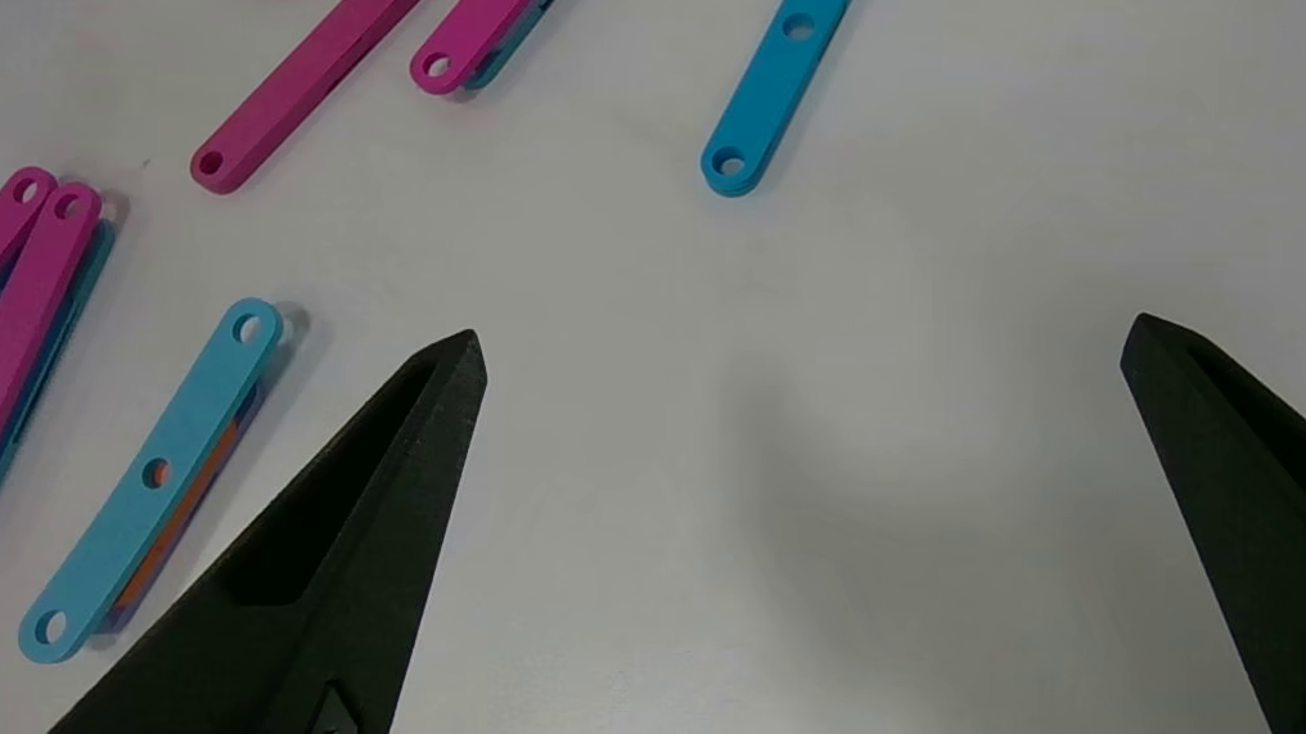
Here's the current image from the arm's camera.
wondering how long the blue strip near column 108, row 554 is
Maybe 11.7 cm.
